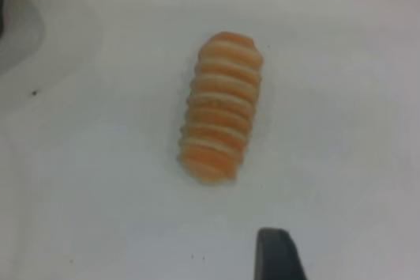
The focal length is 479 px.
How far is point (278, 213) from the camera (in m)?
0.431
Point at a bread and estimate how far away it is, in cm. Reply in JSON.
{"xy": [222, 105], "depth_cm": 42.4}
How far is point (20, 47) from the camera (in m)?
0.514
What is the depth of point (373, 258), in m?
0.411
